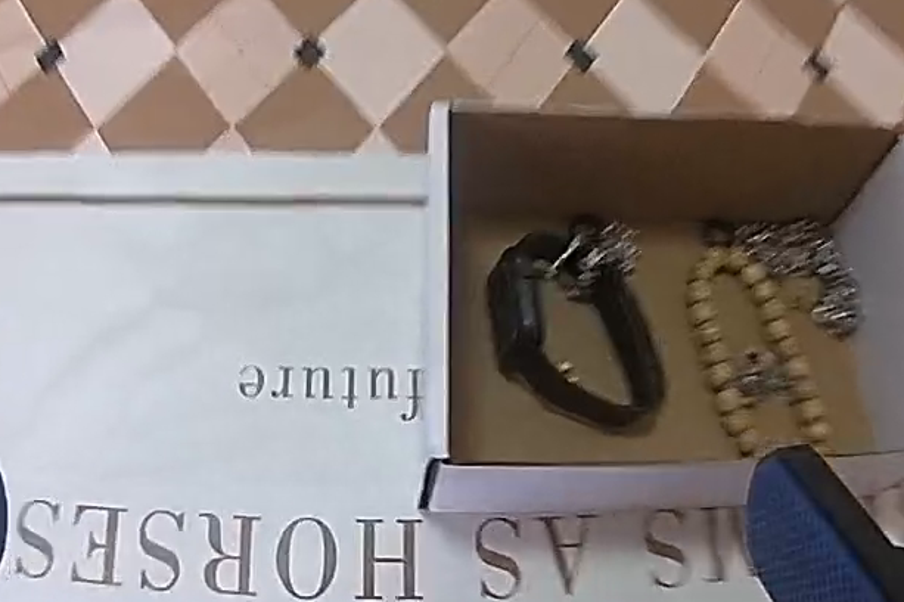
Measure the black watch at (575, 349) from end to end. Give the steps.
True span ≈ 7.1 cm
Endpoints: (549, 230), (593, 425)
Apparent span = √((593 − 549)² + (425 − 230)²) = 200 px
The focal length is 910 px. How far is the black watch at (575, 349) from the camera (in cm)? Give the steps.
Distance from the camera = focal length × true span / apparent span = 910 × 7.1 / 200 = 32.3 cm
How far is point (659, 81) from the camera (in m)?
0.388
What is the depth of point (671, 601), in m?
0.275
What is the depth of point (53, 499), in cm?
29.4
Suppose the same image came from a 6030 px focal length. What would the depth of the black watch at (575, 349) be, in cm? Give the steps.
Distance from the camera = focal length × true span / apparent span = 6030 × 7.1 / 200 = 214.1 cm
